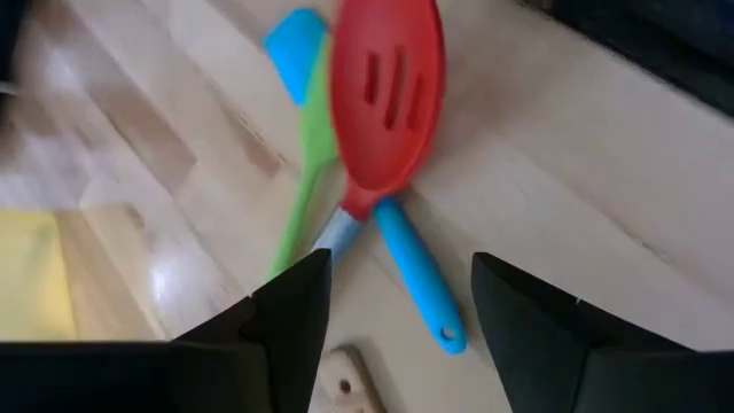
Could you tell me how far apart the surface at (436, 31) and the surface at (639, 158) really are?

about 3.8 in

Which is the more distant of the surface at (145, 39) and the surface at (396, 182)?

the surface at (145, 39)

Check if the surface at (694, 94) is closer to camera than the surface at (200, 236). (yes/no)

yes

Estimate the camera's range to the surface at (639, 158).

about 5.8 in

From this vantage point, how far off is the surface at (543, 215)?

about 6.5 in

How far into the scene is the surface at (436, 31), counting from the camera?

about 4.9 in

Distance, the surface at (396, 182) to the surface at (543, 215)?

about 2.6 in

